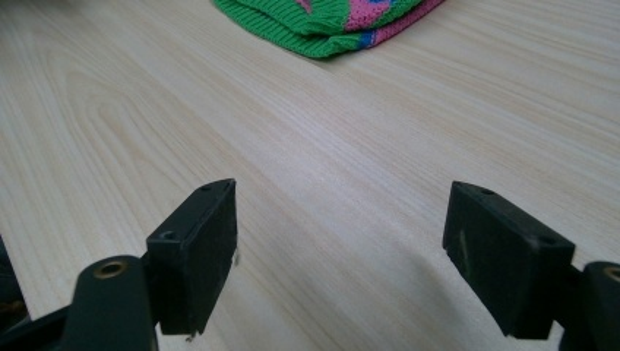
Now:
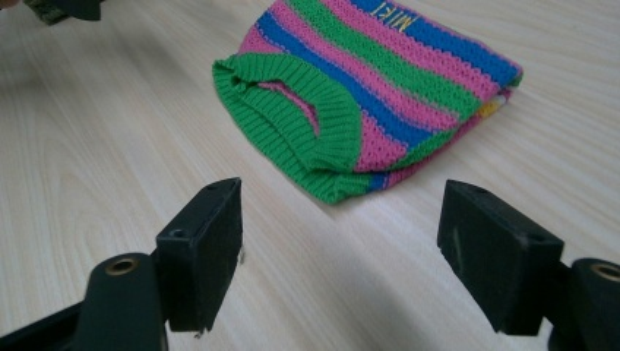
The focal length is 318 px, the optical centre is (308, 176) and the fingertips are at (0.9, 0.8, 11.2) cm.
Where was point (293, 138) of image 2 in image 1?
[288, 19]
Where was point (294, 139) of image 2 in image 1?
[289, 20]
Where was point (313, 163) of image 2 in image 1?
[308, 26]
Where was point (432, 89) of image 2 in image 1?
out of view
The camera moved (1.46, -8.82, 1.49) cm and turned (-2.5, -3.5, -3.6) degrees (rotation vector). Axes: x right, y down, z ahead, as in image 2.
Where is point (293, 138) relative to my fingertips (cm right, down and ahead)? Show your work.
Same point in image 1: (288, 19)
Lens distortion: small
With the camera's turn undone = (288, 19) rotated by (2.5, 3.5, 3.6) degrees = (318, 1)
Disparity in y = 1 - 138 = -137 px
Pixels from centre = 1 - 176 = -175 px
Depth = (focal length · move down - pixels from centre · move ahead) / disparity = (318 · (-8.82) - (-175) · 1.49) / (-137) = (-2804.76 - (-260.75)) / (-137) = -2544.01 / (-137) = 18.6 cm
Right of the camera = (x - centre x) · depth / focal length = (293 - 308) · 18.6 / 318 = -0.9 cm
Down from the camera = (y - centre y) · depth / focal length = (138 - 176) · 18.6 / 318 = -2.2 cm
From the fingertips = (right, down, depth) - fingertips = (-0.9, -2.2, 18.6) - (0.9, 0.8, 11.2) = (-1.8, -3.0, 7.4) cm
Would closing now pinch that exact spot? no
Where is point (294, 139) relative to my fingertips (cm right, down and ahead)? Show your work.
Same point in image 1: (289, 20)
Lens distortion: small
With the camera's turn undone = (289, 20) rotated by (2.5, 3.5, 3.6) degrees = (319, 2)
Disparity in y = 2 - 139 = -137 px
Pixels from centre = 2 - 176 = -174 px
Depth = (focal length · move down - pixels from centre · move ahead) / disparity = (318 · (-8.82) - (-174) · 1.49) / (-137) = (-2804.76 - (-259.26)) / (-137) = -2545.5 / (-137) = 18.6 cm
Right of the camera = (x - centre x) · depth / focal length = (294 - 308) · 18.6 / 318 = -0.8 cm
Down from the camera = (y - centre y) · depth / focal length = (139 - 176) · 18.6 / 318 = -2.2 cm
From the fingertips = (right, down, depth) - fingertips = (-0.8, -2.2, 18.6) - (0.9, 0.8, 11.2) = (-1.7, -3.0, 7.4) cm
Would closing now pinch that exact spot? no
